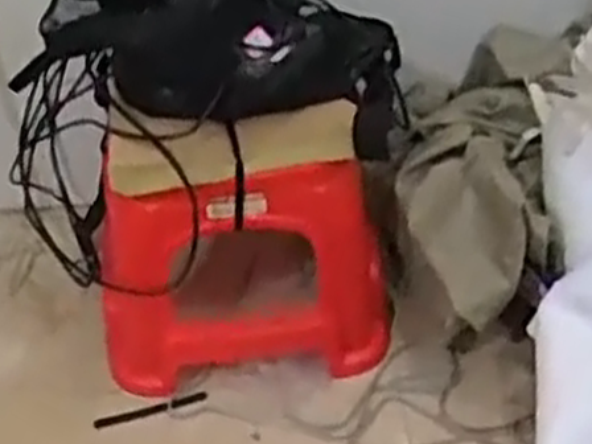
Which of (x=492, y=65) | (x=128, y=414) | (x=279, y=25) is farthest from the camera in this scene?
(x=492, y=65)

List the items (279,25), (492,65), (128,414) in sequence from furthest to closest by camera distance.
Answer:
1. (492,65)
2. (128,414)
3. (279,25)

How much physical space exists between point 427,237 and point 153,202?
330mm

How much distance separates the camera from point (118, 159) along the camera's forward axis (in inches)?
38.87

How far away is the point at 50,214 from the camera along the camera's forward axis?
1345 millimetres

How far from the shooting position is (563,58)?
1243mm

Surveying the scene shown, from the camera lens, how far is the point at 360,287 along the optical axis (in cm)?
116.1

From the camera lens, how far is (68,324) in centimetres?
120.2

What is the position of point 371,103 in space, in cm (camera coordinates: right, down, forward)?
(7.7, -12.2, 109.9)

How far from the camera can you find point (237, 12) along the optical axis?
40.30 inches

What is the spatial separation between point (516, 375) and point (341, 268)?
0.808ft

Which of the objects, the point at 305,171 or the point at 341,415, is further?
the point at 341,415

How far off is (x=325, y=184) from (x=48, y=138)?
32.5 cm

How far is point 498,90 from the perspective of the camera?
4.200ft

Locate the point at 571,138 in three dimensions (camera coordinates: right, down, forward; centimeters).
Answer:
(30.5, -9.4, 121.5)

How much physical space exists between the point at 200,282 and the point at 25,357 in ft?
0.774

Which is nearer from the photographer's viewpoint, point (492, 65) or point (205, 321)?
point (205, 321)

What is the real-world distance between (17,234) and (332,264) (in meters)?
0.459

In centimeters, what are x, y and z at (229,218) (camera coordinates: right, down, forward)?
(-6.6, -0.3, 104.5)

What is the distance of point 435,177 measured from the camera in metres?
1.169

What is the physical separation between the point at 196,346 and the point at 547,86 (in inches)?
19.83

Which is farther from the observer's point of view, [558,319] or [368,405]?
[368,405]

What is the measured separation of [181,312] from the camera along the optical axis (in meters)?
1.110
